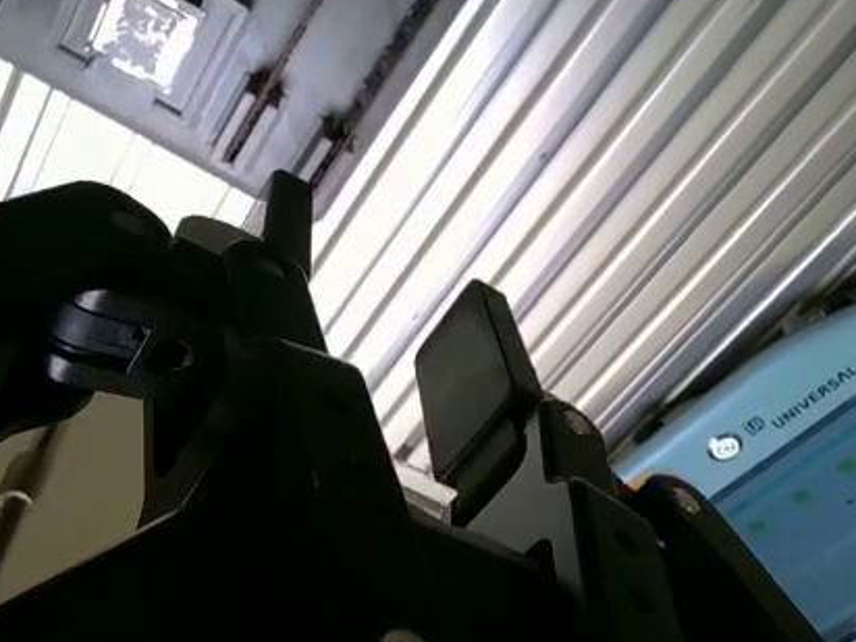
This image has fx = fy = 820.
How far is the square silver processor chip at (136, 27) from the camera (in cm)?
30.8
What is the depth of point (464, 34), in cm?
34.2
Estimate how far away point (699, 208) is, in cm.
38.1
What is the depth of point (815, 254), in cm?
39.3
